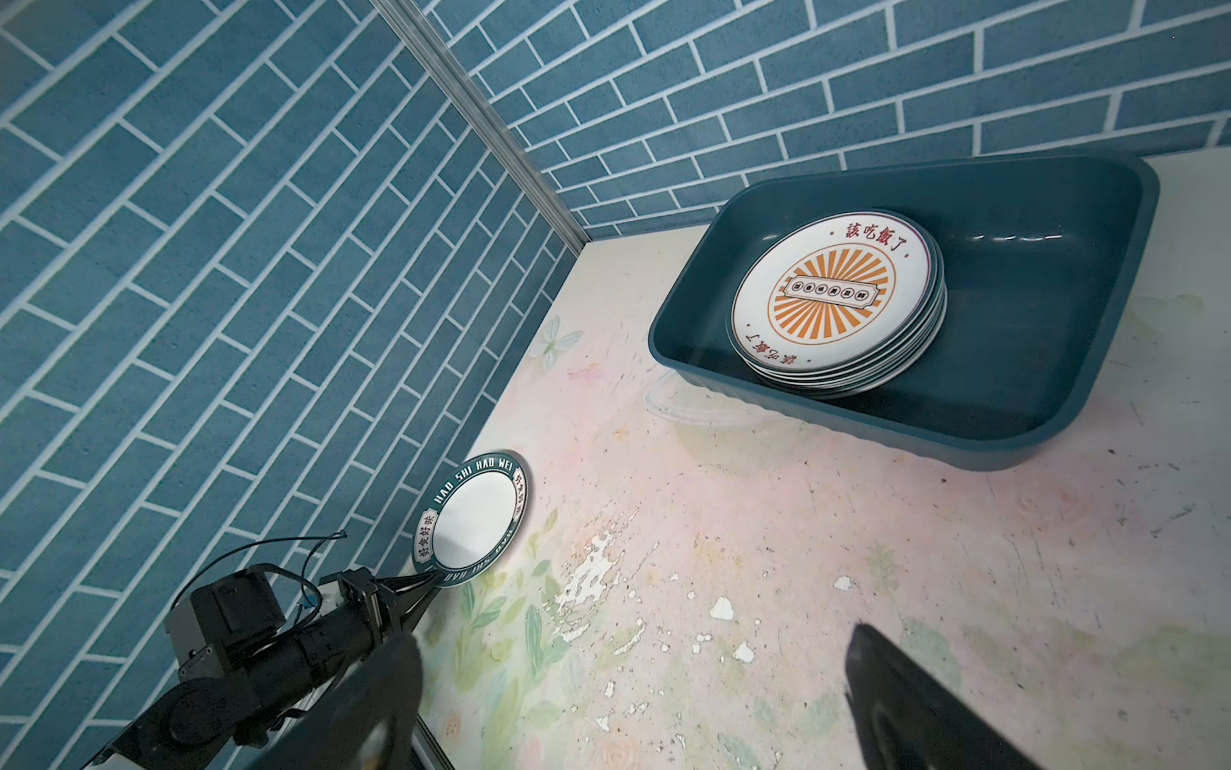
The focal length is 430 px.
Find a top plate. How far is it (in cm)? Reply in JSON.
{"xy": [840, 282], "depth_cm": 40.6}
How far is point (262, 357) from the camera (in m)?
0.547
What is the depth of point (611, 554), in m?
0.465
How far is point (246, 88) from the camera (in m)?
0.508
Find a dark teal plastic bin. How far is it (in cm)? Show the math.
Position in the image: (1036, 226)
Edges: (719, 212), (1113, 333)
Size in the image = √((1113 - 719)² + (333 - 212)²) = 412 px
Actual size ≈ 36.0 cm
Distance = focal length · actual size / size in the image = 430 · 36.0 / 412 = 37.6 cm
